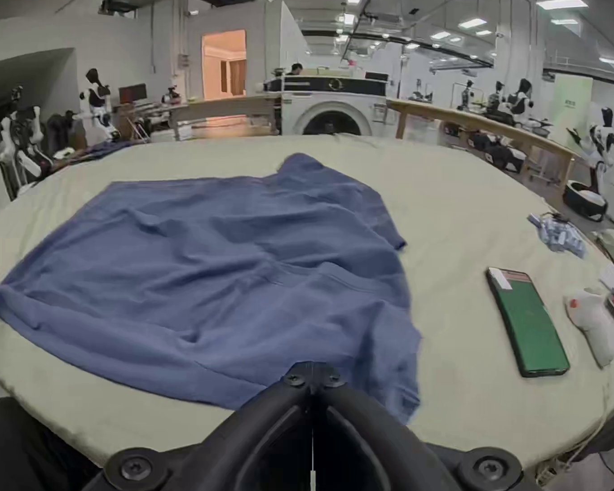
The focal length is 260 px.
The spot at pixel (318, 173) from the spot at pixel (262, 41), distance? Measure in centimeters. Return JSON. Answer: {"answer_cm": 643}
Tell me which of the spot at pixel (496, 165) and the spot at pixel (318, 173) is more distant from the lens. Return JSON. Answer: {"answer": "spot at pixel (496, 165)"}
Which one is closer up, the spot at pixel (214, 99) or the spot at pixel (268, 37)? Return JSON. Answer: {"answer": "spot at pixel (214, 99)"}
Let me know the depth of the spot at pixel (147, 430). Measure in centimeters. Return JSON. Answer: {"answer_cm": 14}
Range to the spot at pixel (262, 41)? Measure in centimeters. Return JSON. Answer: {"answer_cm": 474}
